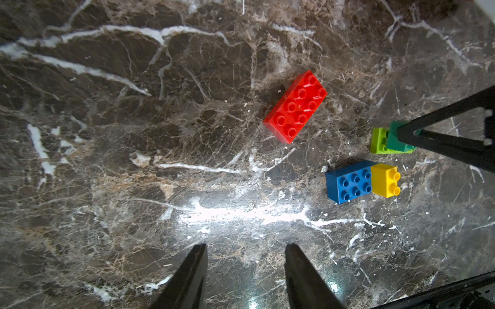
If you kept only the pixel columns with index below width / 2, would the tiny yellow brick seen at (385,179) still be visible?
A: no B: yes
A
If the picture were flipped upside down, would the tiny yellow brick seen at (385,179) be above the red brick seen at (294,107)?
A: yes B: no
A
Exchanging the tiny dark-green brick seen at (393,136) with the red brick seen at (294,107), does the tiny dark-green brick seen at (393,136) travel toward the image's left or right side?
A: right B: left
B
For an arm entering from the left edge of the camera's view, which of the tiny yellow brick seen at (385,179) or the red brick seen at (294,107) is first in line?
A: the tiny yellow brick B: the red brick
B
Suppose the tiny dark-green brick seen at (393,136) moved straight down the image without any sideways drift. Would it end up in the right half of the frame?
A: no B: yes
B
